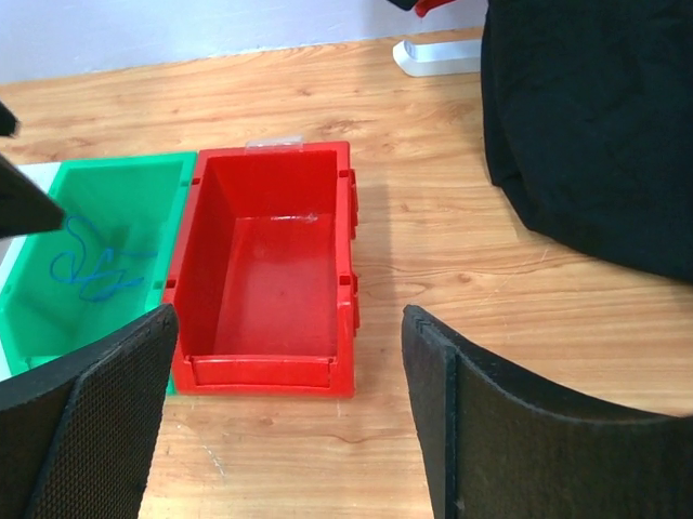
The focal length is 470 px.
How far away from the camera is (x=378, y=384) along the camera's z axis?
0.330 m

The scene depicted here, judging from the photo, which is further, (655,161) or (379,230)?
(379,230)

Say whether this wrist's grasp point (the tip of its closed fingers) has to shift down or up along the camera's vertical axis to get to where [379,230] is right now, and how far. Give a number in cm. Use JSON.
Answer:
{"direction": "up", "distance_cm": 4.3}

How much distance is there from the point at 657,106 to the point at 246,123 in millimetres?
360

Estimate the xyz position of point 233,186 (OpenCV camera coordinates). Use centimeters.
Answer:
(-9.5, -6.1, 38.1)

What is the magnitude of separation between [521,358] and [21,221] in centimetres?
31.6

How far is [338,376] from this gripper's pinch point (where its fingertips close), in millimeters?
155

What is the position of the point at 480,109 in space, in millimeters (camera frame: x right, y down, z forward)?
(131, -148, 470)

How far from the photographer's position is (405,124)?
18.46 inches

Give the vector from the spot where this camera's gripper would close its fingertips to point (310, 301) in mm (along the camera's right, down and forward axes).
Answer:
(-11, 14, 219)

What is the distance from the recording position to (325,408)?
1.061 ft

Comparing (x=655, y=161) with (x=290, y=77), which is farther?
(x=290, y=77)

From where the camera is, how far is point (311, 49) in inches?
21.81

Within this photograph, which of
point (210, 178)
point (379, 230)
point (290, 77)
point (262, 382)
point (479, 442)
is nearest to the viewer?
point (479, 442)

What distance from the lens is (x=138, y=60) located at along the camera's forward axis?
1.852 ft

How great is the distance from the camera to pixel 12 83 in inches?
22.86

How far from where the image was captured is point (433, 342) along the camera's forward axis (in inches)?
4.50

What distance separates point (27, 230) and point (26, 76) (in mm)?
499

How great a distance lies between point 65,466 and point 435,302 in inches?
12.10

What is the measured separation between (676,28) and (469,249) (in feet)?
0.608

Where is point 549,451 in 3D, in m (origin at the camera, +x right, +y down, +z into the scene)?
(0.026, 0.024, 0.061)

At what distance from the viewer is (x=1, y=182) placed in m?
0.193

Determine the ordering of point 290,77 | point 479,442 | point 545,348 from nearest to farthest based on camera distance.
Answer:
point 479,442 → point 545,348 → point 290,77

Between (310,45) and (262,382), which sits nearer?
(262,382)

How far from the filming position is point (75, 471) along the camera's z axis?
80mm

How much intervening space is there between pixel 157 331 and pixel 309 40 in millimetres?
514

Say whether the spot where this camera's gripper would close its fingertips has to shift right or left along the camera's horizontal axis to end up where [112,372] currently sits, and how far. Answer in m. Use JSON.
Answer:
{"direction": "left", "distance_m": 0.032}
